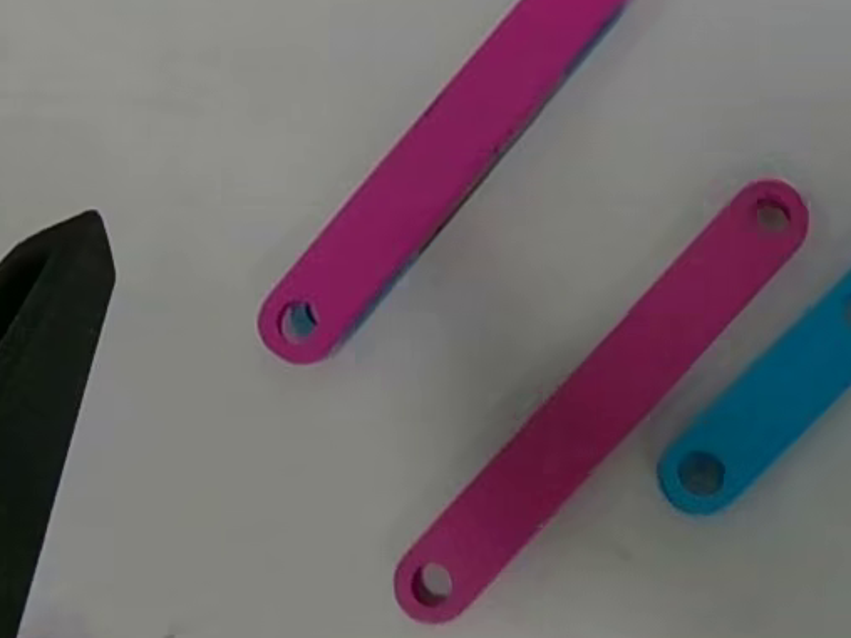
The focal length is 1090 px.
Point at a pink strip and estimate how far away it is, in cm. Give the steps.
Position in the image: (506, 504)
Edges: (407, 613), (795, 191)
Size in pixels = sqrt((795 - 407)^2 + (613 - 191)^2) = 573 px
Actual size ≈ 12.8 cm
Distance = focal length * actual size / size in pixels = 1090 * 12.8 / 573 = 24.3 cm
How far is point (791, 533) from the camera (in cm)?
23.6
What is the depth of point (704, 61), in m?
0.266
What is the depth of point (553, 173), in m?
0.264
